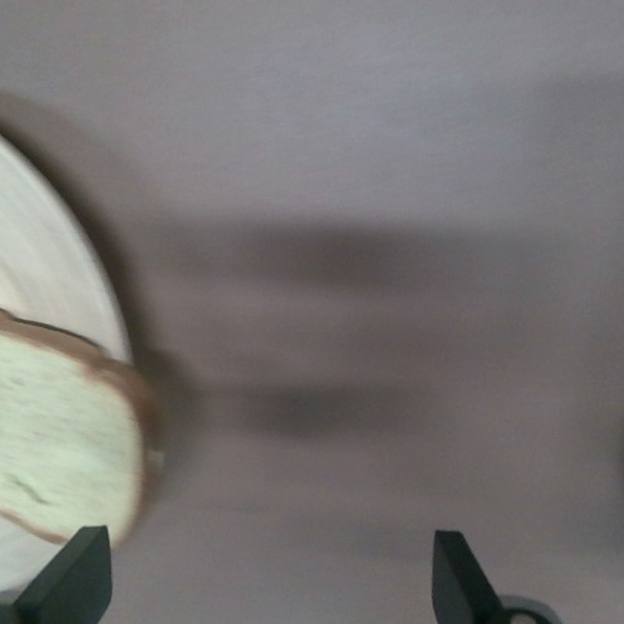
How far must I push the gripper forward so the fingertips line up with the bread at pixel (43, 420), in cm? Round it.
Looks like 12 centimetres.

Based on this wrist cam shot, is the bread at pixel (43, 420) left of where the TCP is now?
Yes.

